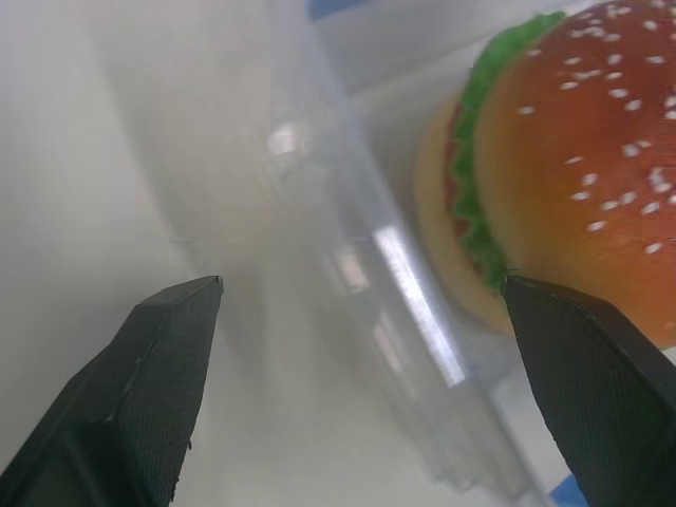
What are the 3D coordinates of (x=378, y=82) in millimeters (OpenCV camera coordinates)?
(13, -54, 130)

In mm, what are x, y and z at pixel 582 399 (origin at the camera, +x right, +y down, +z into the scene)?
(43, 26, 72)

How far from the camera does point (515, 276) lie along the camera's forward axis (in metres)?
0.099

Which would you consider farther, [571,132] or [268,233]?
[268,233]

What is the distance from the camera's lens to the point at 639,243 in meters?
0.081

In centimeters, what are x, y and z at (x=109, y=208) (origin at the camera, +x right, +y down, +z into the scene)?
(-5.8, -1.2, 10.5)

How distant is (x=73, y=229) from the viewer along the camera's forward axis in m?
0.103

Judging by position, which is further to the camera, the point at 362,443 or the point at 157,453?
the point at 362,443

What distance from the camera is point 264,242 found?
0.117 metres

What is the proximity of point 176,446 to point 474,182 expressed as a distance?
0.087 m

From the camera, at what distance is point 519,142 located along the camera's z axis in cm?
9.0

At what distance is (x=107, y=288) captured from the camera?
102 mm

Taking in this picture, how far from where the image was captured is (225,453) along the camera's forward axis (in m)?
0.103

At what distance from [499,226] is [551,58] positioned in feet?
0.127

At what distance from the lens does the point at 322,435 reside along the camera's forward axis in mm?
111

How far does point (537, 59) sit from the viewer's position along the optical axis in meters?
0.093

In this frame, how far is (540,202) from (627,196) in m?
0.016

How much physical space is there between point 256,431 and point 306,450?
14 millimetres

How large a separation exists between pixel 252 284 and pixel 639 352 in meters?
0.087

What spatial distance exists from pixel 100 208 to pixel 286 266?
0.050 m

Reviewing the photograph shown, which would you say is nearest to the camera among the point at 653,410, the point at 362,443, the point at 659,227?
the point at 653,410

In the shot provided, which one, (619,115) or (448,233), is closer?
(619,115)

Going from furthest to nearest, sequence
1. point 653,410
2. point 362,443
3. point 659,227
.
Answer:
point 362,443, point 659,227, point 653,410
